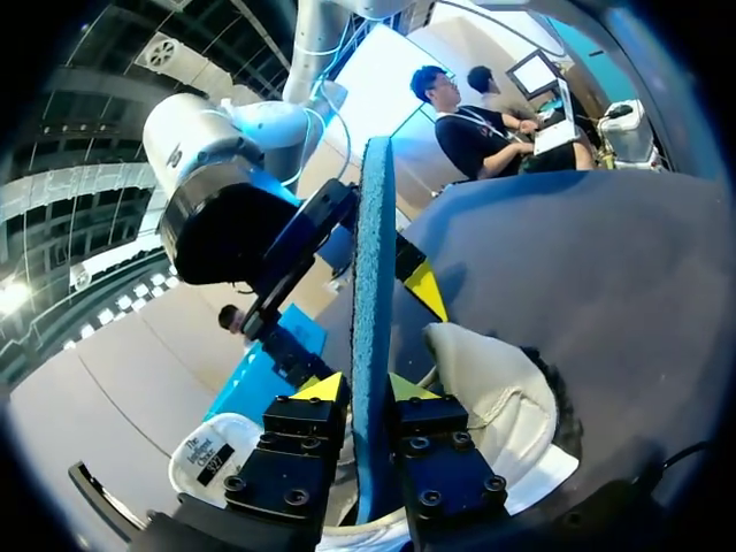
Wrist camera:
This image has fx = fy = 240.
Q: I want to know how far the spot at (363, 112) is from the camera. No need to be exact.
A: Roughly 154 centimeters
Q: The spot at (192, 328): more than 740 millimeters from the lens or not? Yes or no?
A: Yes
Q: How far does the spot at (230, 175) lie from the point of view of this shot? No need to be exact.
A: Roughly 10 centimeters
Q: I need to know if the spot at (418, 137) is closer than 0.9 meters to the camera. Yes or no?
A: No
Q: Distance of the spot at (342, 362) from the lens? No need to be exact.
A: Roughly 47 centimeters
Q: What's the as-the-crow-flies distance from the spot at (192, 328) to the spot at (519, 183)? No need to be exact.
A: Roughly 242 centimeters
